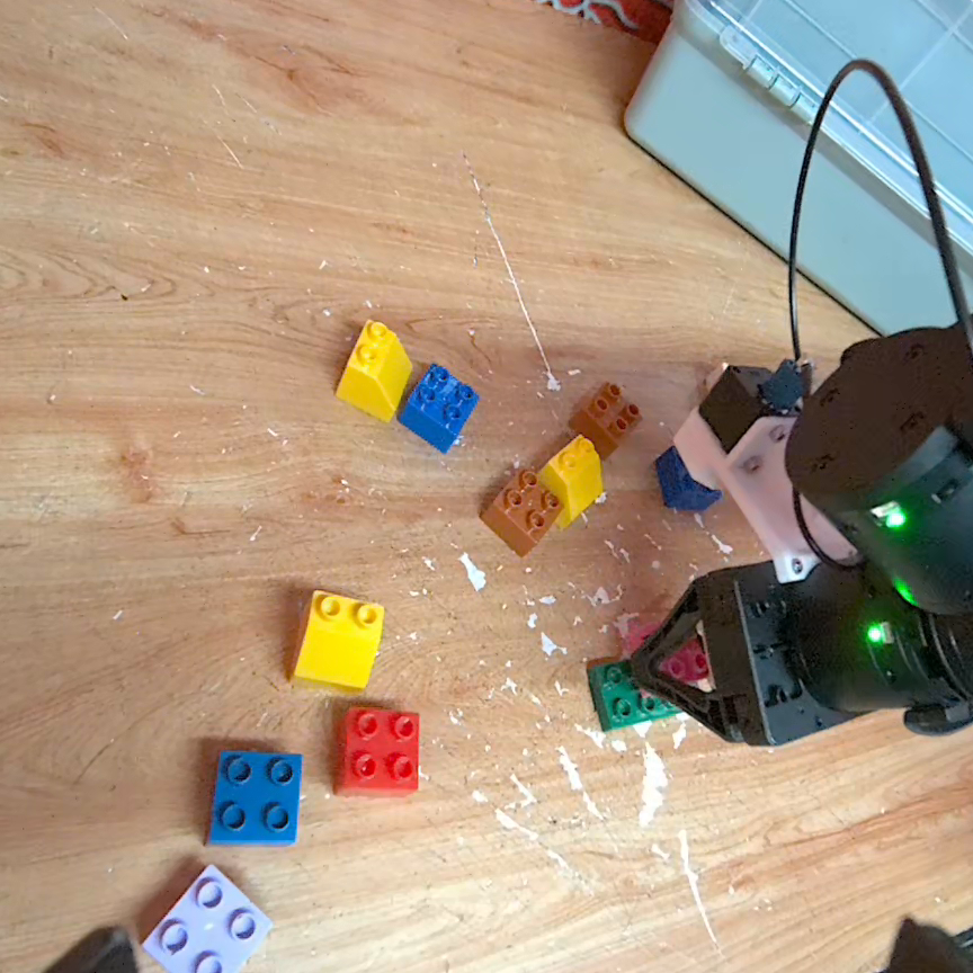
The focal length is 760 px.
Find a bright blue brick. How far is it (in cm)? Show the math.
Position in the image: (259, 776)
Opposite edges: (214, 797), (299, 801)
Size in the image = √((299 - 214)² + (801 - 797)²) = 85 px
Real size ≈ 3.2 cm
Distance = focal length · real size / size in the image = 760 · 3.2 / 85 = 28.6 cm
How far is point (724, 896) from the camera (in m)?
0.38
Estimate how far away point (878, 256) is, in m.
0.59
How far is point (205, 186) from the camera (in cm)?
41.7
